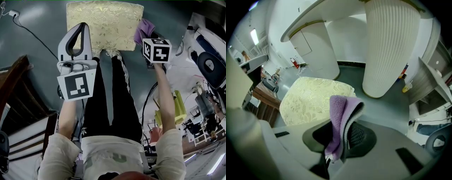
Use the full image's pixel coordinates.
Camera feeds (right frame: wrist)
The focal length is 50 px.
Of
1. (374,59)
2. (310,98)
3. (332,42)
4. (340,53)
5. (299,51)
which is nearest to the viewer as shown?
(310,98)

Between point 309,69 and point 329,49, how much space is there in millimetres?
1001

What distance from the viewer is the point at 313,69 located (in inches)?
23.21

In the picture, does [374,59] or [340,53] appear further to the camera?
[340,53]

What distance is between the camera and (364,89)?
0.55 meters

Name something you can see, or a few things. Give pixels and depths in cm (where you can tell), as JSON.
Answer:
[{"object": "seat", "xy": [314, 98], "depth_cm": 16.1}, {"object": "ribbed white pillar", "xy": [392, 46]}, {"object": "cloth", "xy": [341, 113], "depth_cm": 8.1}]

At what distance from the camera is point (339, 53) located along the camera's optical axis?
778 millimetres

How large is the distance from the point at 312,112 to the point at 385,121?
62.2 centimetres

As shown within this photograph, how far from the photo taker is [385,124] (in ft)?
1.22

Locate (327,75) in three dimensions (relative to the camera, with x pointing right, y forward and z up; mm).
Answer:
(-166, 685, 209)

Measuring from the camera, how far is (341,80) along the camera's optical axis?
0.78m

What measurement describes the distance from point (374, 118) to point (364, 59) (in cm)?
78.5

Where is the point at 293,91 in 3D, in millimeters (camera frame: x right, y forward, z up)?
(-218, 210, -3)

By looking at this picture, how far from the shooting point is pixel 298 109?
0.15 metres

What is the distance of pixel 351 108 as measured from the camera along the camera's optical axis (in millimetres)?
76

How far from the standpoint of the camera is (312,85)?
198 millimetres

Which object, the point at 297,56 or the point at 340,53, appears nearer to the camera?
the point at 340,53

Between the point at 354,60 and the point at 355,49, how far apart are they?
18.3 centimetres
